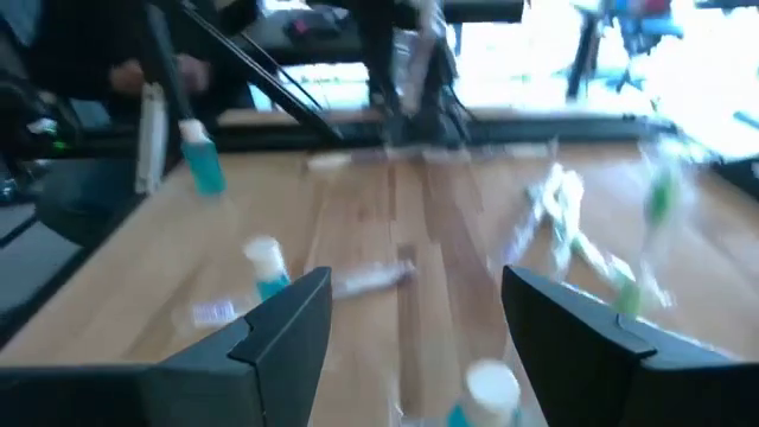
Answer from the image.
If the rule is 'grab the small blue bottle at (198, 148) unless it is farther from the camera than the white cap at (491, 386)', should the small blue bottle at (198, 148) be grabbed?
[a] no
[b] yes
[a] no
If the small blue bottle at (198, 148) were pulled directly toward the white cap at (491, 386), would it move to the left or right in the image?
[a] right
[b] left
[a] right
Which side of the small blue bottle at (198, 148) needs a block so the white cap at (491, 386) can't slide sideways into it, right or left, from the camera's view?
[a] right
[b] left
[a] right
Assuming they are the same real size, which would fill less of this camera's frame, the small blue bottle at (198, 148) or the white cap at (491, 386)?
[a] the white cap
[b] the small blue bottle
[b] the small blue bottle
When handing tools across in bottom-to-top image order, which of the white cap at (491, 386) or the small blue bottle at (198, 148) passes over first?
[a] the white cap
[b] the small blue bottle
[a] the white cap
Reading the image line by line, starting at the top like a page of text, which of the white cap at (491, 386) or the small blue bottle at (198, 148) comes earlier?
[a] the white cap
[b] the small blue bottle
[b] the small blue bottle
